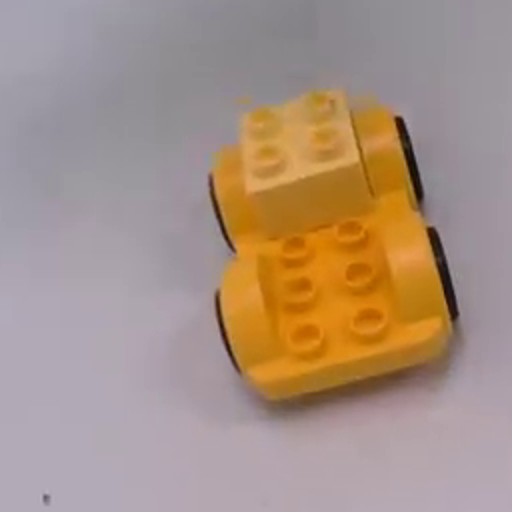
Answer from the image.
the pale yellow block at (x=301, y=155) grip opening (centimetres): 3.1
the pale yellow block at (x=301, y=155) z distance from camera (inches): 8.1
